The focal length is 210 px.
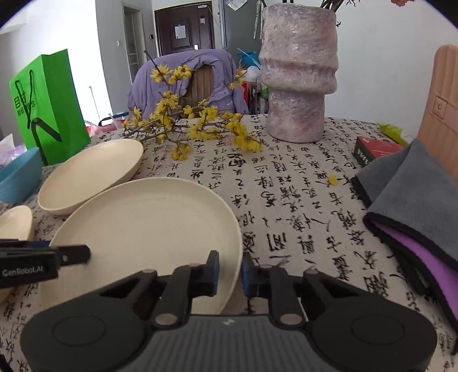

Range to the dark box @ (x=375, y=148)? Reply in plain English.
From the lens, the dark box @ (x=375, y=148) is about 25.5cm away.
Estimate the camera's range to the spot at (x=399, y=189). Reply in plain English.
The spot at (x=399, y=189) lies at roughly 16.7cm from the camera.
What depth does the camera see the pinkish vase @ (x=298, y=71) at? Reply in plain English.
The pinkish vase @ (x=298, y=71) is at a depth of 25.7cm.
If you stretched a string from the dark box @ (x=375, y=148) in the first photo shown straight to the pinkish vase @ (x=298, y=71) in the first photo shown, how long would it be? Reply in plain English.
The distance separating the dark box @ (x=375, y=148) in the first photo shown and the pinkish vase @ (x=298, y=71) in the first photo shown is roughly 16.2cm.
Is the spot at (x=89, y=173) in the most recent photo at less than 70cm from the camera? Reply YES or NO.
YES.
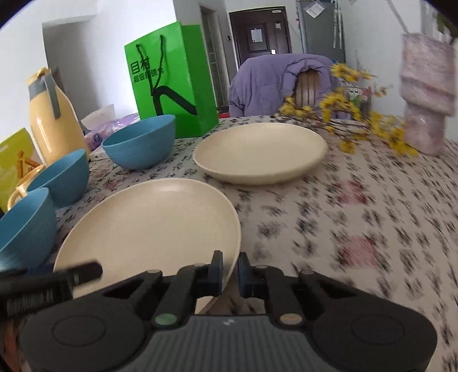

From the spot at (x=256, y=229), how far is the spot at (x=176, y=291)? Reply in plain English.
distance from the spot at (x=256, y=229) to the spot at (x=176, y=291) is roughly 14.3cm
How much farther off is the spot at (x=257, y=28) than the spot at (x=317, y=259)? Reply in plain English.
The offset in depth of the spot at (x=257, y=28) relative to the spot at (x=317, y=259) is 304.5cm.
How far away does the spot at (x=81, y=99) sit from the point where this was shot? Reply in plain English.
The range from the camera to the spot at (x=81, y=99) is 278.1cm.
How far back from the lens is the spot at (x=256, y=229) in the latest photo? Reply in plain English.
Seen from the camera, the spot at (x=256, y=229) in the latest photo lies at a depth of 20.7cm.
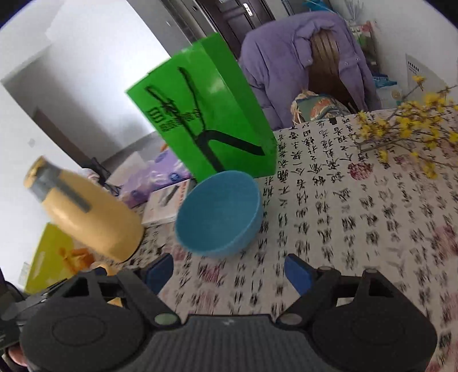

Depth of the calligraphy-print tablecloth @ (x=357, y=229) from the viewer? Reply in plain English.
The estimated depth of the calligraphy-print tablecloth @ (x=357, y=229) from the camera is 26.3cm.
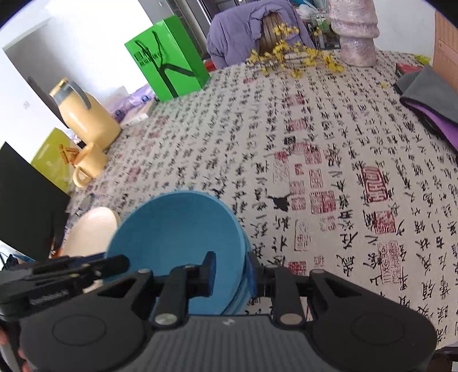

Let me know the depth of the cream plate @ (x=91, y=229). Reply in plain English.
In this image, the depth of the cream plate @ (x=91, y=229) is roughly 40.4cm.
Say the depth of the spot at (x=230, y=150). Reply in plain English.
Measured from the camera, the spot at (x=230, y=150) is 38.7cm away.
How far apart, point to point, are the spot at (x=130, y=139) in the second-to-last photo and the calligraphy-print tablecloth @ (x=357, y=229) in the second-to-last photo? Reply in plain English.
The actual distance between the spot at (x=130, y=139) in the second-to-last photo and the calligraphy-print tablecloth @ (x=357, y=229) in the second-to-last photo is close to 352.8cm.
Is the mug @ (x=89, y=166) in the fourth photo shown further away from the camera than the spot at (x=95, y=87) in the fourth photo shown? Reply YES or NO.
NO.
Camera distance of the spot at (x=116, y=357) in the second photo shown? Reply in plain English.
The spot at (x=116, y=357) in the second photo shown appears at a camera distance of 3.6cm.
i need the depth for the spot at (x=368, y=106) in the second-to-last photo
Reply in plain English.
The range from the camera to the spot at (x=368, y=106) in the second-to-last photo is 76.2cm.
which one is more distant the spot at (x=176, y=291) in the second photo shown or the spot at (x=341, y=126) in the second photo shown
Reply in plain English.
Given the spot at (x=176, y=291) in the second photo shown and the spot at (x=341, y=126) in the second photo shown, the farther one from the lens is the spot at (x=341, y=126) in the second photo shown.
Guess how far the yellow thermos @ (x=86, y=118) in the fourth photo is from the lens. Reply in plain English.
The yellow thermos @ (x=86, y=118) in the fourth photo lies at roughly 54.2cm from the camera.
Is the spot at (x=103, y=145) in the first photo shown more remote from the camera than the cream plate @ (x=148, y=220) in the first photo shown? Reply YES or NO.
YES.
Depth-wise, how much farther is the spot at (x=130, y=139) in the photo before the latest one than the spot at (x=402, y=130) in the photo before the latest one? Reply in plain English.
From the camera, the spot at (x=130, y=139) in the photo before the latest one is more distant than the spot at (x=402, y=130) in the photo before the latest one by 283.2cm.
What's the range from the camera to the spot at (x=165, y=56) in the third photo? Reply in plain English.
The depth of the spot at (x=165, y=56) in the third photo is 193.8cm.
